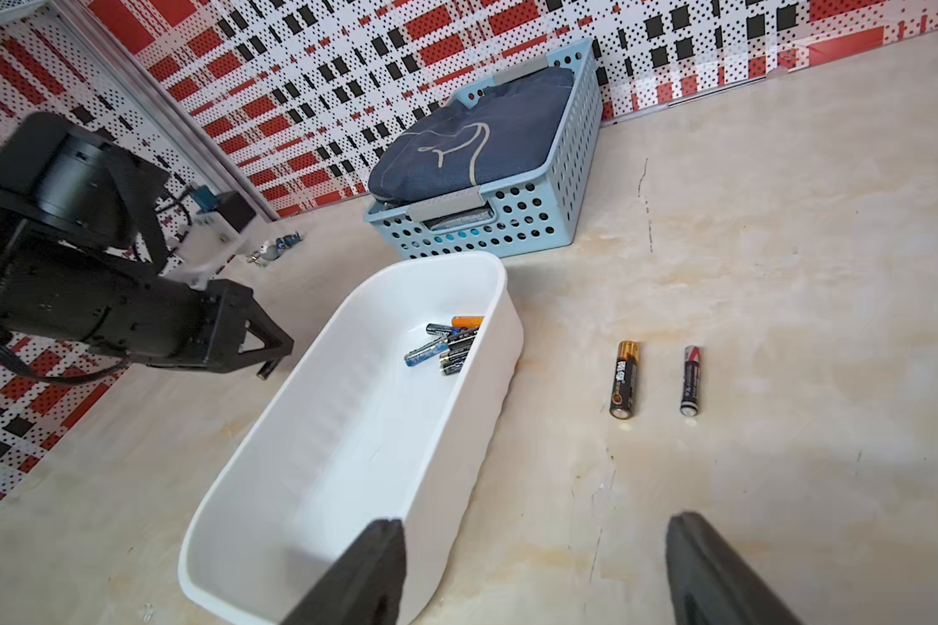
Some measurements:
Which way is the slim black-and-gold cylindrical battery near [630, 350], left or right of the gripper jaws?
From what I can see, right.
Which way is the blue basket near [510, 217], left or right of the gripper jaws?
From what I can see, left.
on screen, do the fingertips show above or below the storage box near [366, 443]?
The fingertips appear below the storage box near [366, 443] in the picture.
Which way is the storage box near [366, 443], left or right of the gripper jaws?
From what I can see, left.
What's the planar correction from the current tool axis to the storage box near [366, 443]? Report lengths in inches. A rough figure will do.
It's 5 inches left and 6 inches down.
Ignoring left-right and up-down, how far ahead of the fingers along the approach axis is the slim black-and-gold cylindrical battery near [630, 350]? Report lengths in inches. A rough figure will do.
7 inches ahead.
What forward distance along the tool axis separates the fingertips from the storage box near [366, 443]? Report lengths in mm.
192 millimeters in the pointing direction.
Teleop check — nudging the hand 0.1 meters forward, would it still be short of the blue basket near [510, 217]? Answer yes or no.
Yes.
